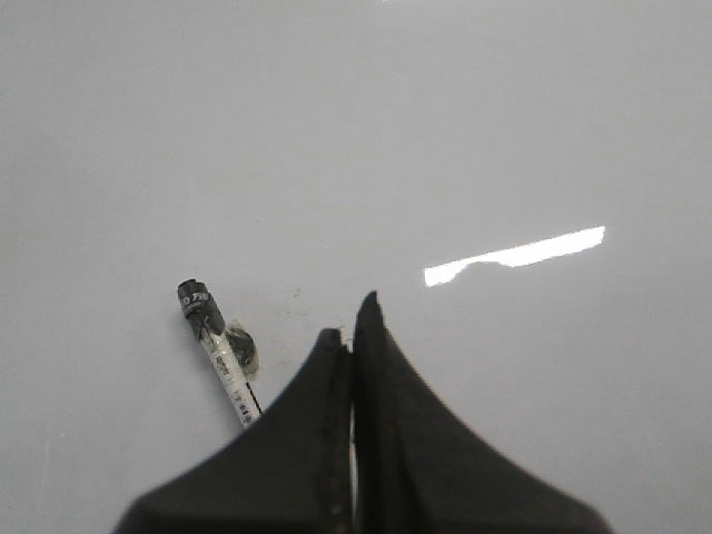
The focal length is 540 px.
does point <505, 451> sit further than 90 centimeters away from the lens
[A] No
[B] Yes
A
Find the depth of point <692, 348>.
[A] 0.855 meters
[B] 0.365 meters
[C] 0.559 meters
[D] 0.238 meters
B
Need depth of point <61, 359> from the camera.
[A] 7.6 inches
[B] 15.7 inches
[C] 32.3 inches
B
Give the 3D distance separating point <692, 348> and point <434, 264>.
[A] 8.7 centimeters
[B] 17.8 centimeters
B
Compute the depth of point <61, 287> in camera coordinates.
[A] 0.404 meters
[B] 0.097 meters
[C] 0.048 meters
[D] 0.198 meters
A
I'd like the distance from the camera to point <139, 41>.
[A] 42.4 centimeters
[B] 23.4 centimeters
A
